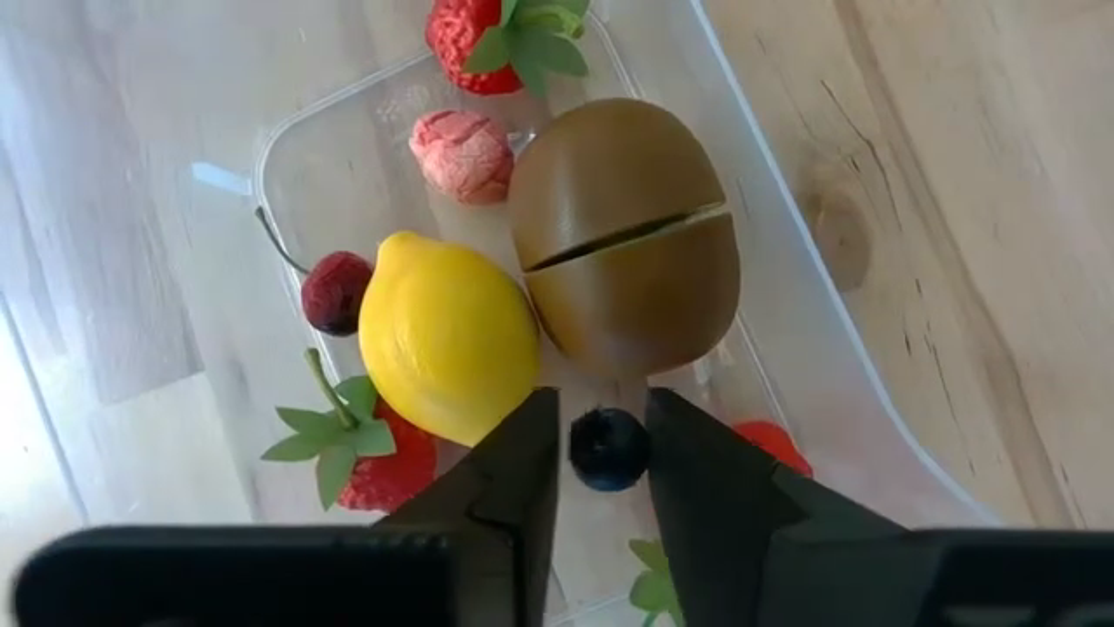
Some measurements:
The width across the dark blueberry works out to 0.014m.
In reality, the yellow lemon is 0.045m wide.
Going straight from the dark blueberry at column 610, row 451 to the cherry at column 335, row 289 covers 0.094m.
The real-world distance between the pink berry at column 462, row 154 and the brown kiwi at column 627, row 235 is approximately 0.052m.
The cherry has a depth from the camera of 0.152m.
The picture puts the pink berry at a depth of 0.143m.
